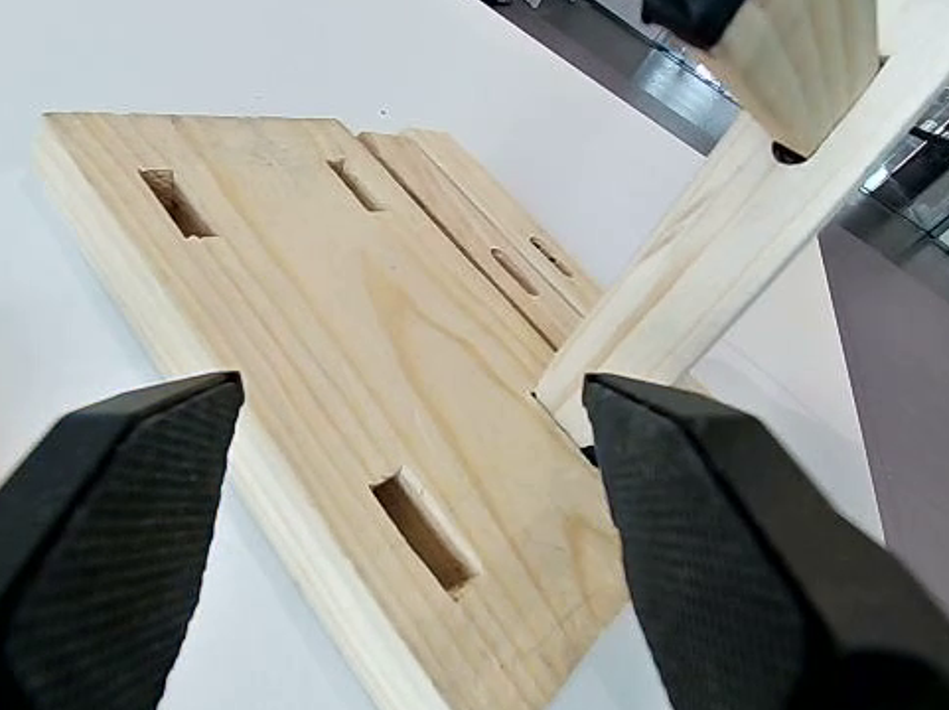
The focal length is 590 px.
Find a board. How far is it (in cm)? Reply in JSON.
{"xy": [429, 509], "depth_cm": 16.9}
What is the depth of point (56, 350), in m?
0.172
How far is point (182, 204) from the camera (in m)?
0.209
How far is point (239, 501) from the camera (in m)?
0.170
